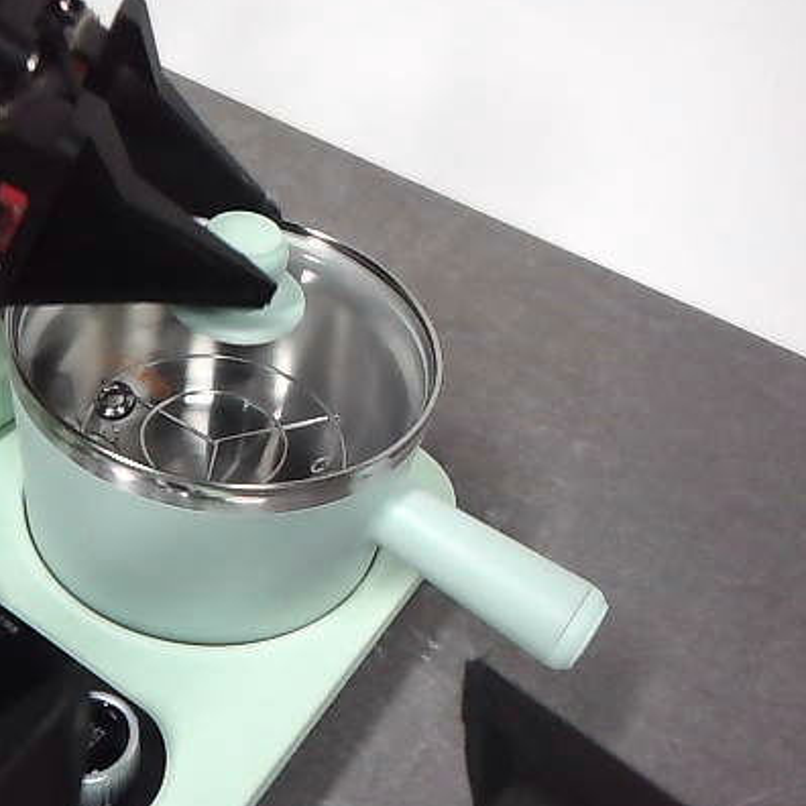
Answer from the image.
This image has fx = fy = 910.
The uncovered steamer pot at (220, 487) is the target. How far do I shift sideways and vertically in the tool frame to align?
Left: 0.017 metres, then down: 0.035 metres.
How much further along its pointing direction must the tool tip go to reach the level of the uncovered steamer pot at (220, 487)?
0.160 metres.
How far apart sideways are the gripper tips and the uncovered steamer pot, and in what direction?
Left: 0.017 metres.
